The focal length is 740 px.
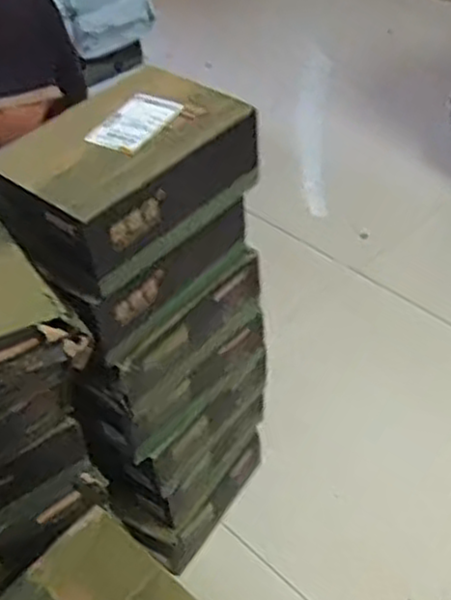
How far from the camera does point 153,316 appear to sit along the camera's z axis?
1060 mm

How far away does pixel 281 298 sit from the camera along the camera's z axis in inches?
74.96

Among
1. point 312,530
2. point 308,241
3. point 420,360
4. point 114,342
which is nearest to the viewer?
point 114,342

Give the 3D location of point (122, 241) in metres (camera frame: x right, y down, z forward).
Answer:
(-0.128, -0.072, 0.921)

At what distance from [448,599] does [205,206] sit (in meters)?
0.887

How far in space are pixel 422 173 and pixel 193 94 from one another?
1.477 metres

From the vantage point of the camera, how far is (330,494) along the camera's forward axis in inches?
61.64

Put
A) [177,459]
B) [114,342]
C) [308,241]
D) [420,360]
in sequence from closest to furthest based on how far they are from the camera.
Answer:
[114,342], [177,459], [420,360], [308,241]

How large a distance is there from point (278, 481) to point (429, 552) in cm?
33.9

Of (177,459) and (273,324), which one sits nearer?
(177,459)

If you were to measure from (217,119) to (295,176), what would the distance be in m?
1.316

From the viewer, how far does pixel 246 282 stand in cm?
119.5

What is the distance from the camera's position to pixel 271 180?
2.247m

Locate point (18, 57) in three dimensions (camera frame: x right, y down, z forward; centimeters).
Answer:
(-47.4, -55.3, 173.9)

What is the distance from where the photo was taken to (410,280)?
203.3cm

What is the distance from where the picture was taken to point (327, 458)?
5.316 ft

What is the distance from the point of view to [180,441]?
126.1 centimetres

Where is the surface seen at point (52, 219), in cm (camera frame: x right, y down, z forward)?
(-20.9, -9.7, 90.2)

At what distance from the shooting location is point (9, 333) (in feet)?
2.692

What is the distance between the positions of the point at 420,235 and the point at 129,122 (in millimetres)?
1341

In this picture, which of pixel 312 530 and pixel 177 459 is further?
pixel 312 530

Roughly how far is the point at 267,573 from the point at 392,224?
3.872ft

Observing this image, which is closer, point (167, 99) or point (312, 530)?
point (167, 99)
